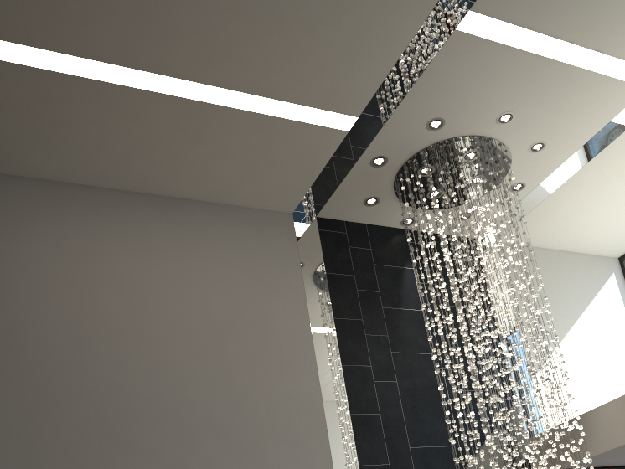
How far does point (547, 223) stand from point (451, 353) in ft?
10.7

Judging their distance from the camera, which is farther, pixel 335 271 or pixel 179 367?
pixel 335 271

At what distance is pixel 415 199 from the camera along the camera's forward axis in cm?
855

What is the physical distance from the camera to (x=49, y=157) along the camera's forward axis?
710 cm

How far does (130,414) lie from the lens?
6392mm

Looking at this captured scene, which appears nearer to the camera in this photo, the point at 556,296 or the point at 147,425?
the point at 147,425

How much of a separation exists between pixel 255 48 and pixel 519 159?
332 cm

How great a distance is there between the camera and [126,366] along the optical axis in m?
6.63

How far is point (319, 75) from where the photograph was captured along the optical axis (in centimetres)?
672

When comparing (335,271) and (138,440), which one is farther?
(335,271)

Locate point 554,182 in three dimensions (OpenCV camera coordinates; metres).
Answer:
(2.82, -0.58, 8.68)

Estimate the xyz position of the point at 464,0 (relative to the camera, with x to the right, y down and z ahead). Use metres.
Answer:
(1.21, -1.80, 6.25)

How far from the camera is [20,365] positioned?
20.5 ft

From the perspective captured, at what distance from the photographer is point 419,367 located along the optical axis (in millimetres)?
8043

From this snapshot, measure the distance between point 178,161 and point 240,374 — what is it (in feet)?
7.02

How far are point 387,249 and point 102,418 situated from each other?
3986mm

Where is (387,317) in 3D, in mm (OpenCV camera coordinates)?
(852, 937, 8231)

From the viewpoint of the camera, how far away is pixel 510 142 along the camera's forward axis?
7906 millimetres

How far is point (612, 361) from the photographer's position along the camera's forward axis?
31.0ft

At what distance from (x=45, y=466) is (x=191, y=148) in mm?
3224

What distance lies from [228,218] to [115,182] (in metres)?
1.20

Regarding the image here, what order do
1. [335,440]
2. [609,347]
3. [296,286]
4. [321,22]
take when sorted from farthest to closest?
[609,347] → [296,286] → [335,440] → [321,22]

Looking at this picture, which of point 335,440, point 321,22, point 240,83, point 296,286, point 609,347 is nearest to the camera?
point 321,22
